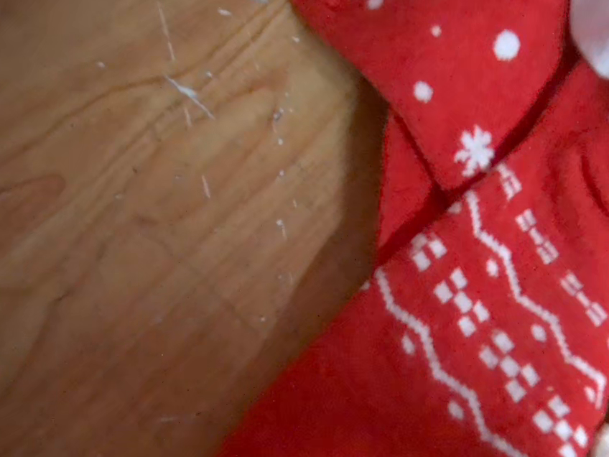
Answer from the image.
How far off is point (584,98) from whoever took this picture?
~12.1 centimeters
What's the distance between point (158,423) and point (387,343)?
~5.4 centimeters
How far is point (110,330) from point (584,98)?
~12.8 centimeters
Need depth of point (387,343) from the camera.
~10.4 centimeters
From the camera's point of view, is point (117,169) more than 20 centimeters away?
no
